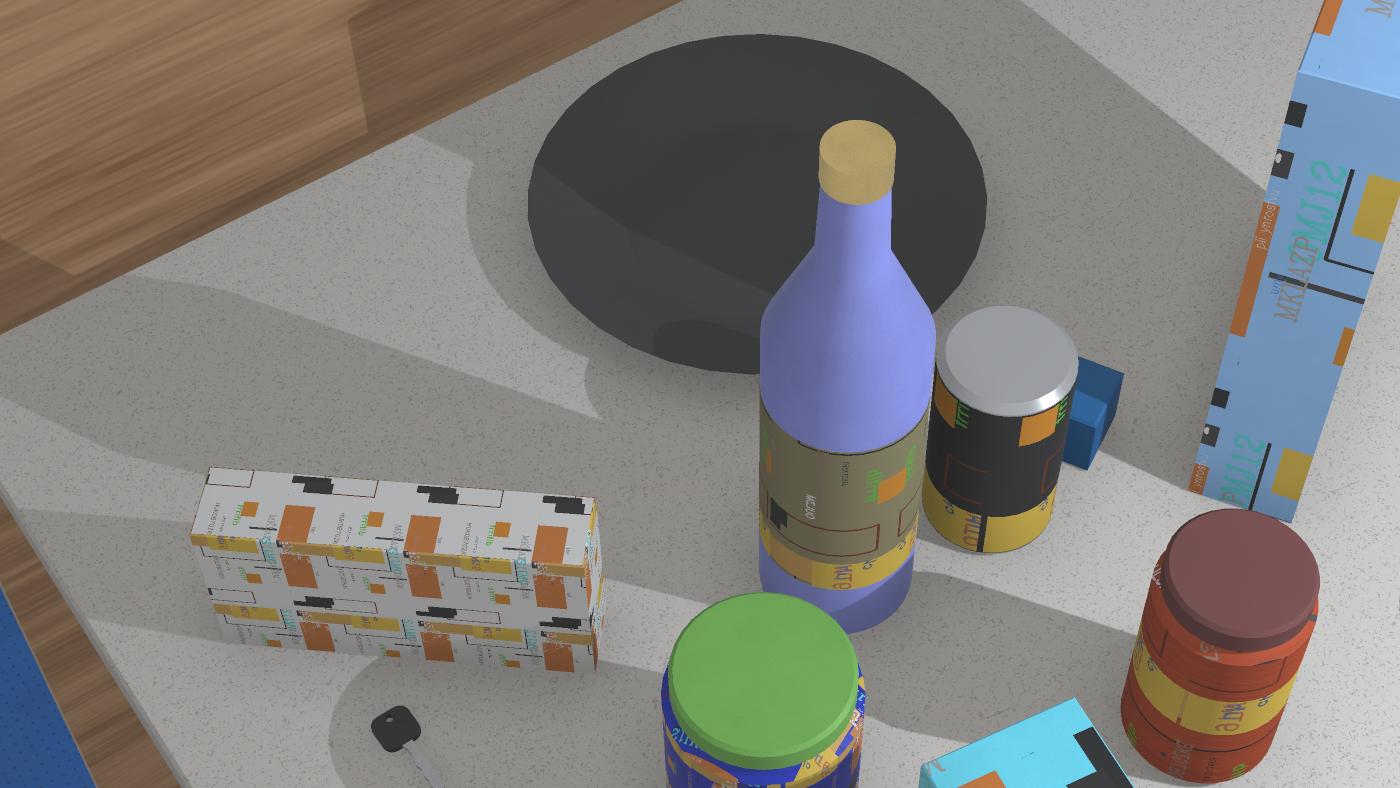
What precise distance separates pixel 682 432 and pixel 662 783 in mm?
204

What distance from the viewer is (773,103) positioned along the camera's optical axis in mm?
1324

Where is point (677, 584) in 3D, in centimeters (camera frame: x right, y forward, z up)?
(-1.1, 113.4, -9.4)

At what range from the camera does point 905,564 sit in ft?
3.60

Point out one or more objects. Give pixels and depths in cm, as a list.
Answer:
- jar (763, 698): 98.0 cm
- can (997, 427): 105.5 cm

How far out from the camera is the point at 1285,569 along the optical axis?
97.8cm

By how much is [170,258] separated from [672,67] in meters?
0.31

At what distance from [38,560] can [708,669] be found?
24.03 inches

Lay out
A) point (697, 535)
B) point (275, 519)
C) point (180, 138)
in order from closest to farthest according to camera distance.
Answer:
point (275, 519) < point (697, 535) < point (180, 138)

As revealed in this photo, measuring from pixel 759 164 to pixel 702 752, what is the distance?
0.43 meters

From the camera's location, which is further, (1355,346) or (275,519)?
(1355,346)

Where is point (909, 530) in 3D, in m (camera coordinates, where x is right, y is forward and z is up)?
(0.098, 1.074, -0.064)

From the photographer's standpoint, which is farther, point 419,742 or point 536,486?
point 536,486

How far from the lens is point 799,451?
1006 millimetres

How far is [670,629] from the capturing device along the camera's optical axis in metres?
1.12

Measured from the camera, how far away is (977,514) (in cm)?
111.2

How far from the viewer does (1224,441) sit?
3.679ft

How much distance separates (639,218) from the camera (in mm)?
1277
